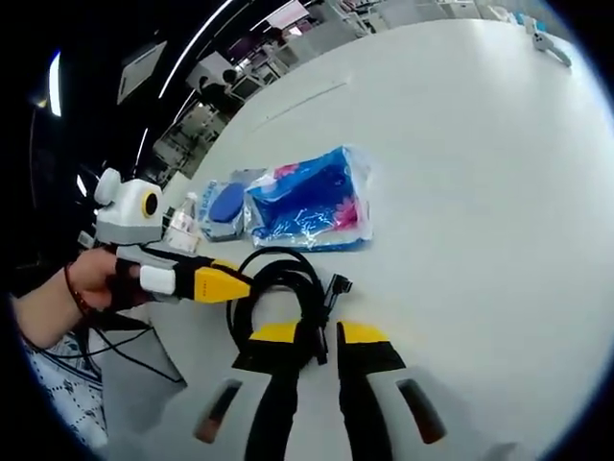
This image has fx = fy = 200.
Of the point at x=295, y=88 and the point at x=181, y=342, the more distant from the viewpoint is the point at x=295, y=88.
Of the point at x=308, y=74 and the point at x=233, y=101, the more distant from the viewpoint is the point at x=233, y=101.
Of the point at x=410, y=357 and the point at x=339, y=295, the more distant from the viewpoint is the point at x=339, y=295.
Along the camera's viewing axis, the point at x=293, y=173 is 22.8 cm out.
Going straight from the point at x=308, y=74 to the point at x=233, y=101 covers 305.8 cm.
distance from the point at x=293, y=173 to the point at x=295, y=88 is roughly 45.0 cm
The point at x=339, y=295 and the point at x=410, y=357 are 6.8 cm apart.
